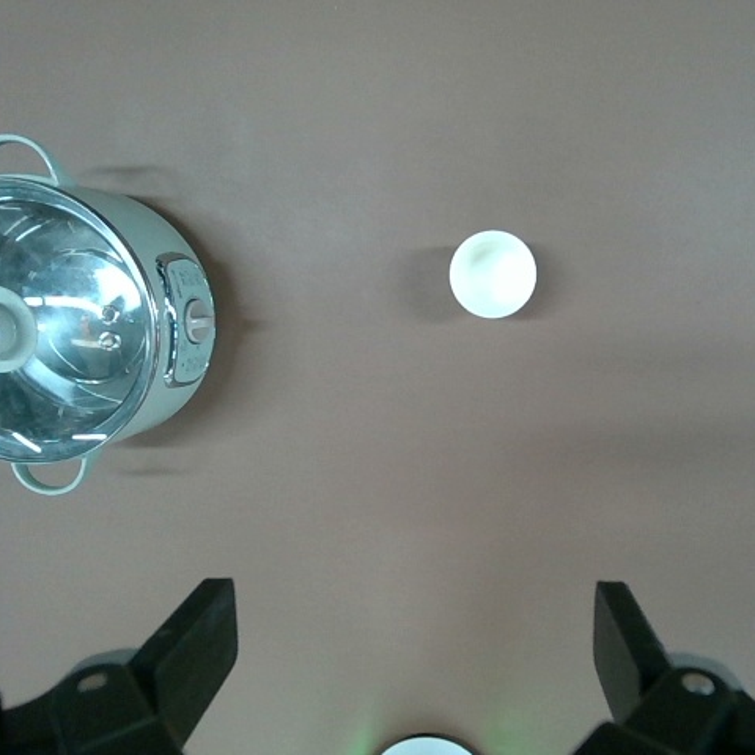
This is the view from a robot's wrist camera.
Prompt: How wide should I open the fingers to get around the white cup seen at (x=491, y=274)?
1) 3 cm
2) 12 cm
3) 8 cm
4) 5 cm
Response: 3

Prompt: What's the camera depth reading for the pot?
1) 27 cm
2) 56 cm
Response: 2

